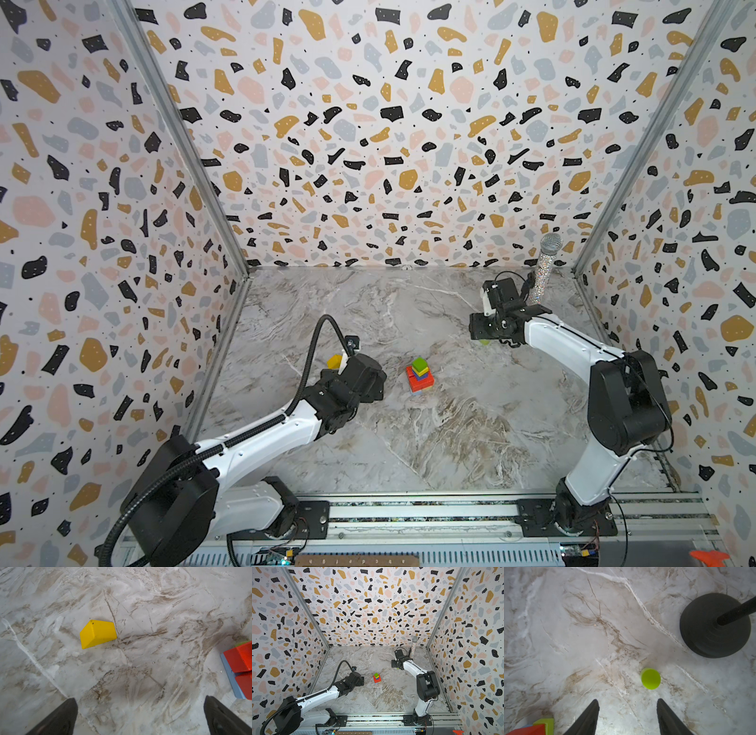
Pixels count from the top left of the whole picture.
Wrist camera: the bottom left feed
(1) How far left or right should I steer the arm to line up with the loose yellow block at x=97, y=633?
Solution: 6.3 centimeters left
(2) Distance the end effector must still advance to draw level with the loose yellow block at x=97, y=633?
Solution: 10.9 centimeters
